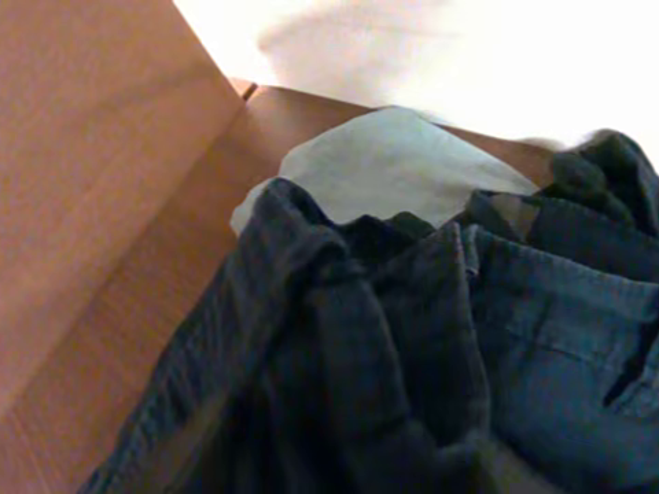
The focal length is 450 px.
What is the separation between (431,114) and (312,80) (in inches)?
4.62

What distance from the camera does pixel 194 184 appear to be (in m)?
0.409

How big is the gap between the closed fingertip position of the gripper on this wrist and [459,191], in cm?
21.5

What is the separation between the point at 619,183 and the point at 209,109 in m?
0.333

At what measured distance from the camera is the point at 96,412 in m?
0.329

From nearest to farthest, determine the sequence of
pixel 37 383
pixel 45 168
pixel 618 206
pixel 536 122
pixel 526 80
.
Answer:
pixel 618 206
pixel 526 80
pixel 536 122
pixel 45 168
pixel 37 383

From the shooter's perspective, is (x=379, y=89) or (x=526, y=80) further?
(x=379, y=89)

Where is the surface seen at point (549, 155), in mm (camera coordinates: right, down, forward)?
(146, -61, 292)

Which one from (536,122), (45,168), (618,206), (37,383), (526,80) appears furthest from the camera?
(37,383)

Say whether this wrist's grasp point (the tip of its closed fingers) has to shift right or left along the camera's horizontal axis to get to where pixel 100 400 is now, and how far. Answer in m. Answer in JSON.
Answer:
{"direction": "left", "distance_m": 0.171}

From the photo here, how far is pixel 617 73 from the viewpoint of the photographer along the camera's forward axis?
227 mm

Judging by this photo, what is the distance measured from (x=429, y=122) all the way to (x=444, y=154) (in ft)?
0.127

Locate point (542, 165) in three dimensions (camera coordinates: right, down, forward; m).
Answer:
(0.140, -0.054, 0.289)

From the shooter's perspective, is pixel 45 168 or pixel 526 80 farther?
pixel 45 168

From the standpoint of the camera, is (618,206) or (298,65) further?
(298,65)

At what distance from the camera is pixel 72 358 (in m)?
0.362

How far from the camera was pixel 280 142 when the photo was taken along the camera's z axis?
0.396 meters

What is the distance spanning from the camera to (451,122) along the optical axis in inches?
13.22

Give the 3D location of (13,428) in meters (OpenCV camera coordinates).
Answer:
(-0.248, 0.143, 0.349)

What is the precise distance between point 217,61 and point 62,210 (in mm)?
184

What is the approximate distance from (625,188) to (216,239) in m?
0.284

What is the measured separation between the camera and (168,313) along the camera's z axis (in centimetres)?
34.8

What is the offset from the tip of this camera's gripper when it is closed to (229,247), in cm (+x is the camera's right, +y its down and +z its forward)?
(-7.9, -3.3, 26.1)

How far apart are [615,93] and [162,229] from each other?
0.348 m

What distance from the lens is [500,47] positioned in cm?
25.4

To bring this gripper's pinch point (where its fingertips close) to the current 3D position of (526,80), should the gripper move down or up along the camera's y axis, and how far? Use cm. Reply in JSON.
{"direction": "up", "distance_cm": 13.4}

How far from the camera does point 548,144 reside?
0.295m
